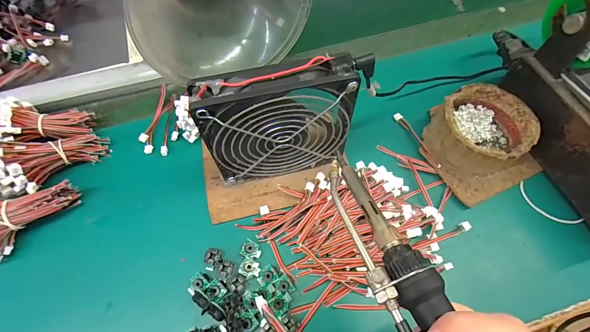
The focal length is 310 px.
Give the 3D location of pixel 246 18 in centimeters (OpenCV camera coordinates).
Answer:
(-5.5, -16.9, 34.9)

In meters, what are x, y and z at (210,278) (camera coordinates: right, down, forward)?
(-0.072, 0.096, 0.260)

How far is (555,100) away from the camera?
271mm

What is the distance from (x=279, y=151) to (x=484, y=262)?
0.206 meters

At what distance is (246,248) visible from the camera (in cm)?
26.8

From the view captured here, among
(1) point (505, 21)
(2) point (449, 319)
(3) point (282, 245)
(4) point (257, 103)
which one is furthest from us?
(1) point (505, 21)

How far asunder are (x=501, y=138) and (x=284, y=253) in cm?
25.6

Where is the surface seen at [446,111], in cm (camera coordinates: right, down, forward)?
(14.3, -5.2, 28.8)

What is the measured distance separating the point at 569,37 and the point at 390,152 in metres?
0.172

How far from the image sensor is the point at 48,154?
0.967 feet

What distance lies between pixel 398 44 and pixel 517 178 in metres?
0.215

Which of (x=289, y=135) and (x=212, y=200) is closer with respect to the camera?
(x=289, y=135)

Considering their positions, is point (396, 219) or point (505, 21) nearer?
point (396, 219)

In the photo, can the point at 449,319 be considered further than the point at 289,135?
No

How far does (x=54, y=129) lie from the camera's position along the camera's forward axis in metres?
0.317

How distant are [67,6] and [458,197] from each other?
57.9 cm

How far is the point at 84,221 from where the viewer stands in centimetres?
29.4

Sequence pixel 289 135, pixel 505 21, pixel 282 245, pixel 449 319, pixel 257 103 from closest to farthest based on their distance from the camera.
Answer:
pixel 449 319
pixel 257 103
pixel 289 135
pixel 282 245
pixel 505 21

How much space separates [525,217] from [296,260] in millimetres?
219

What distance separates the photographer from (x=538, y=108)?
0.289 meters

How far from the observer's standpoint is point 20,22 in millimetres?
396

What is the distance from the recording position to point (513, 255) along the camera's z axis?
0.897ft

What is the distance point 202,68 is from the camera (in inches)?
12.78
